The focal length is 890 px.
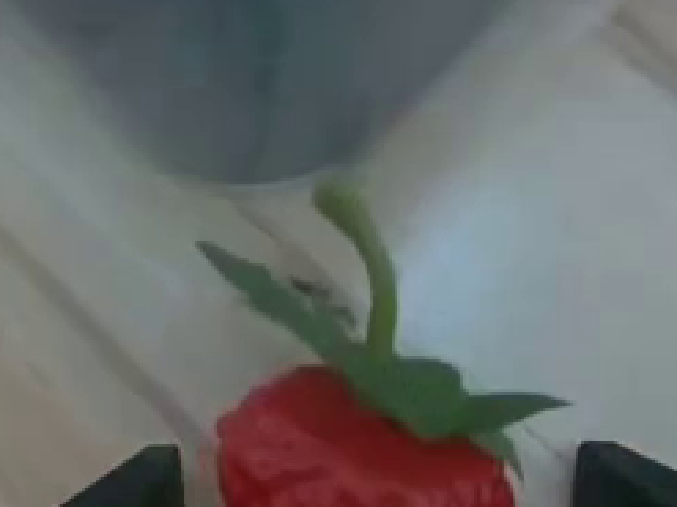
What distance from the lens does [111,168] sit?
12.3 centimetres

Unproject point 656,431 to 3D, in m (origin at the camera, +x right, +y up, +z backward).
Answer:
(0.040, -0.023, -0.114)

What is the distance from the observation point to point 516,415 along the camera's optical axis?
11.4cm

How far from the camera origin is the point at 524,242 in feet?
0.394

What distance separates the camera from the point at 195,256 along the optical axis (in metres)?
0.120

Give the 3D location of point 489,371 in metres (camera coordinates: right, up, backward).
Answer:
(0.019, -0.015, -0.116)

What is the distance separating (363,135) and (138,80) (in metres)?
0.032

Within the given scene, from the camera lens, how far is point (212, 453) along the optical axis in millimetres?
114

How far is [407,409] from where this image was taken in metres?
0.105

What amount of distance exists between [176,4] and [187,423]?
0.058 m

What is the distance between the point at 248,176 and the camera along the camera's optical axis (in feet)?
0.400

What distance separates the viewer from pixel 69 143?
0.408 feet

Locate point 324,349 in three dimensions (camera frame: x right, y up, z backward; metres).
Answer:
(-0.002, -0.012, -0.115)

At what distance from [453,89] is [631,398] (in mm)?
48

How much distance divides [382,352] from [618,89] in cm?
4.9

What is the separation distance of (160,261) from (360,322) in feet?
0.093

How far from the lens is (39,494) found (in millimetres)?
113
